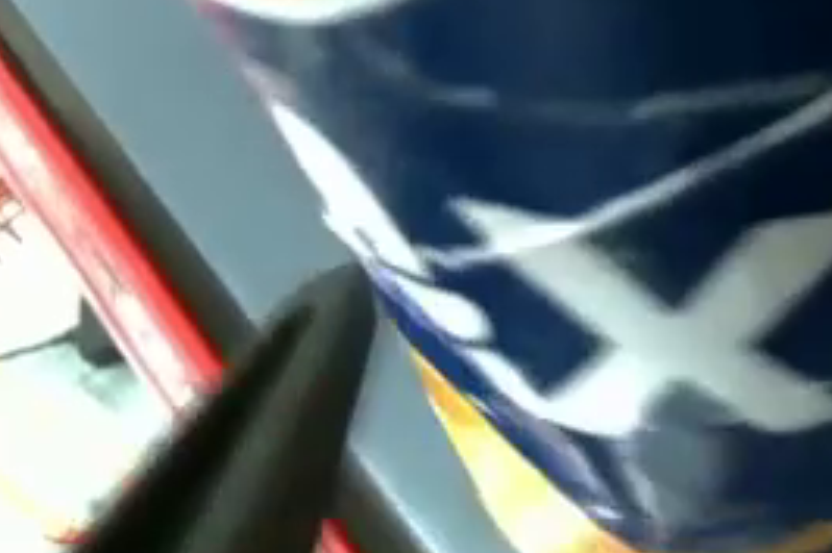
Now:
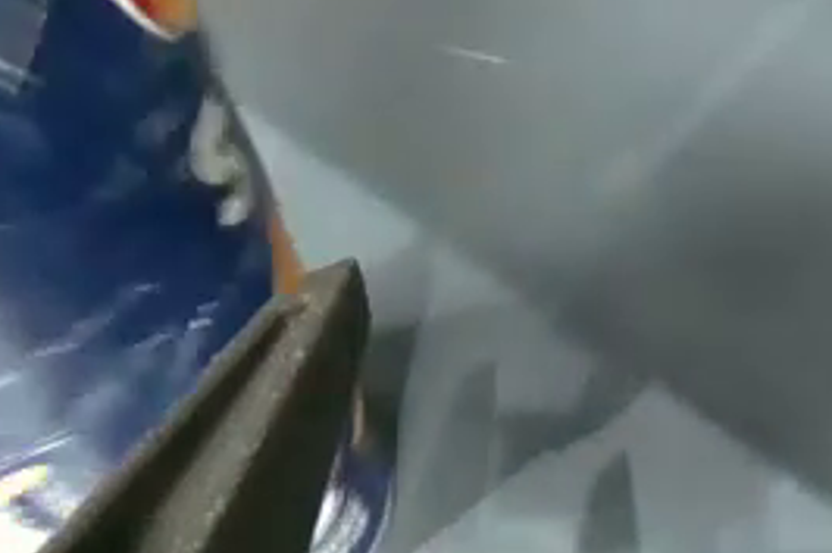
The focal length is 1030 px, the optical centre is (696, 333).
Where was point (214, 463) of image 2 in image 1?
on the gripper
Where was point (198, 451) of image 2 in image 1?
on the gripper
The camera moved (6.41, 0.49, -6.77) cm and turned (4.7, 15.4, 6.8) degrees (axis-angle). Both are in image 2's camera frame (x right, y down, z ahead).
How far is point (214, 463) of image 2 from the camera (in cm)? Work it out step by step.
In image 1: it moves with the camera, so can't triangulate
Estimated depth ≈ 8.8 cm
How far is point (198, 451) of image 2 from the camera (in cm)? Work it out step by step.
In image 1: it moves with the camera, so can't triangulate
Estimated depth ≈ 9.0 cm
